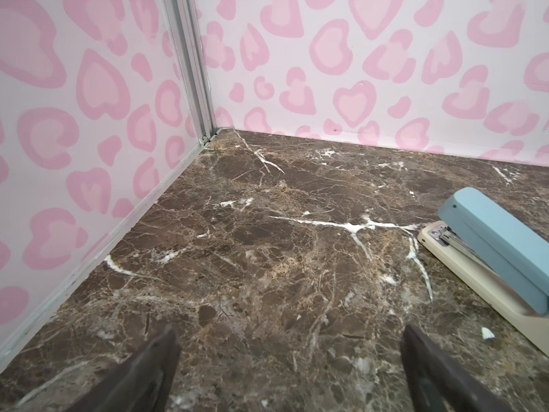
Prompt: depth from camera for the blue stapler at (536,278)
Give it in mm. No need to be exact.
Response: 163 millimetres

Prompt: Determine whether the surface at (389,119) or the surface at (277,188) is closer to the camera.
Response: The surface at (277,188)

Prompt: How far away does the surface at (514,294) sit from the point where this was shot in mm? No need to be exact.
Response: 187 millimetres

Prompt: what depth is the surface at (140,392) at
Give it in mm. No need to be exact.
Response: 75 millimetres

Prompt: How far does the camera sit from the surface at (118,114) in mm? No need to be exact.
Response: 325 millimetres

Prompt: What is the depth value of the surface at (29,41) in mm? No need to be exact.
Response: 229 millimetres

Prompt: The surface at (294,185) is how far from the camera in mm? No need to be exact.
Response: 331 millimetres

Prompt: What's the length of the vector from the blue stapler at (536,278) to the surface at (140,392) in mm? No need to be exact.
Response: 256 millimetres

